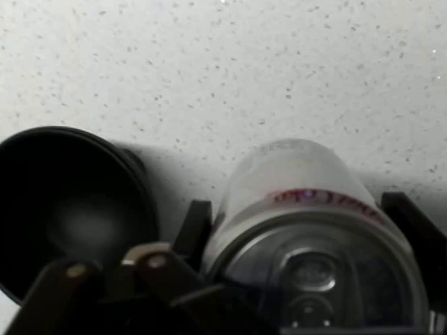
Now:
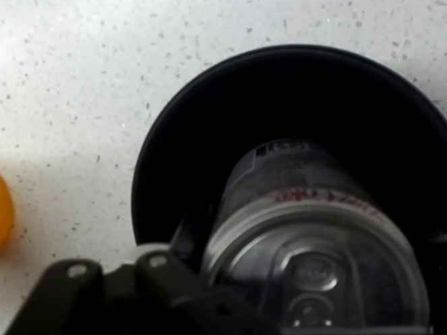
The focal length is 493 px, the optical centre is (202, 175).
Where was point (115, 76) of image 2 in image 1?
[2, 85]
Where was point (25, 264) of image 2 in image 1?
out of view
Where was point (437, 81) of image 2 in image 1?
[197, 170]
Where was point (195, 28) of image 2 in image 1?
[64, 77]
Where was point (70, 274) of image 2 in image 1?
on the gripper
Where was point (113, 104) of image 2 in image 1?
out of view
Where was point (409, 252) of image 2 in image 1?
on the gripper
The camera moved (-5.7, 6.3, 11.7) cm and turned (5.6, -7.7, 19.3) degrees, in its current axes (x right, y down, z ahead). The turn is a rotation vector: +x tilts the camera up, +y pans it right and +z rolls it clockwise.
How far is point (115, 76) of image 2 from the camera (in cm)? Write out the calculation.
Match in image 1: (2, 85)
Lens distortion: small
Corrected for the turn = (2, 85) rotated by (-5.6, 7.7, -19.3) degrees = (66, 193)
Parallax in y = 193 - 76 = 117 px
Pixels from centre = 193 - 175 = 18 px
Depth = (focal length * move down - pixels from centre * move ahead) / parallax = (493 * 6.3 - 18 * 11.7) / 117 = (3105.9 - 210.6) / 117 = 2895.3 / 117 = 24.7 cm
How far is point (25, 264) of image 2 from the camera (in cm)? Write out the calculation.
Match in image 1: out of view, so can't triangulate
Depth: about 28.2 cm
